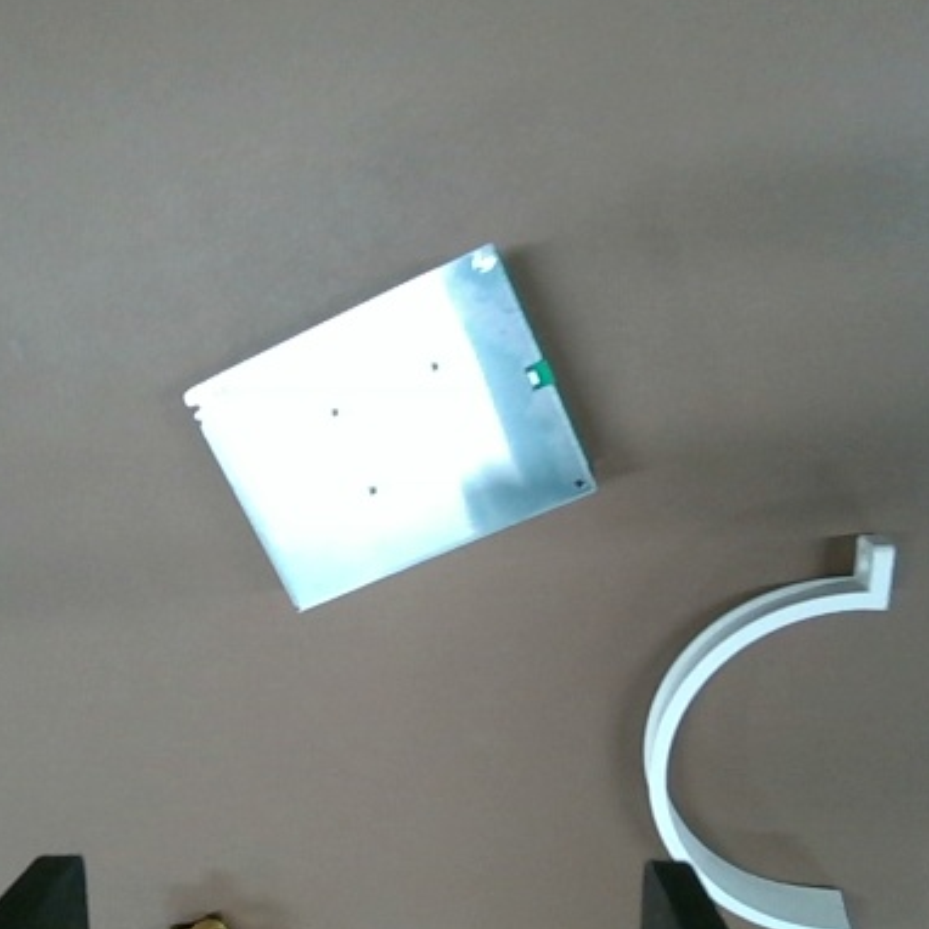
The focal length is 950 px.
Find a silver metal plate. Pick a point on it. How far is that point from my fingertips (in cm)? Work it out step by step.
Where the fingertips would meet: at (364, 911), depth ≈ 16.4 cm
Silver metal plate: at (397, 434), depth ≈ 35.5 cm
Forward = object depth - fingertip depth = 35.5 - 16.4 = 19.1 cm
Right of the fingertips ≈ 0.1 cm
Down from the fingertips ≈ -10.8 cm
Total distance = √(forward² + right² + down²) = √(19.1² + 0.1² + (-10.8)²) = 21.9 cm
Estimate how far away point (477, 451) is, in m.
0.353
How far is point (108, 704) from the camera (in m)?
0.453
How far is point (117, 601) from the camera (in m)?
0.435
